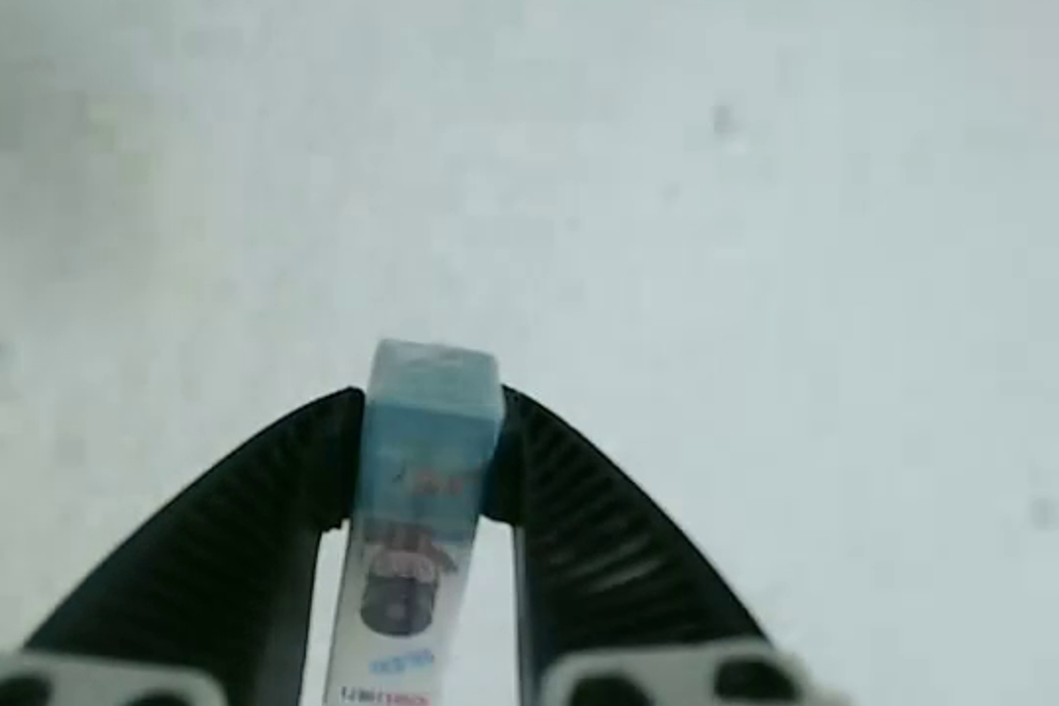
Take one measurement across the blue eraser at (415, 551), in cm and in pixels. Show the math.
True size ≈ 1.8 cm
Endpoints: (349, 541), (469, 559)
Apparent size = √((469 - 349)² + (559 - 541)²) = 121 px
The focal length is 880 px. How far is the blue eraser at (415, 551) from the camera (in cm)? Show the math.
Depth = focal length × true size / apparent size = 880 × 1.8 / 121 = 13.1 cm
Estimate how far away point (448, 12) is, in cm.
28.2
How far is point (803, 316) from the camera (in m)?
0.352
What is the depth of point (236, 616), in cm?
8.9
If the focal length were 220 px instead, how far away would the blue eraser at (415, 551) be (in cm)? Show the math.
Depth = focal length × true size / apparent size = 220 × 1.8 / 121 = 3.3 cm
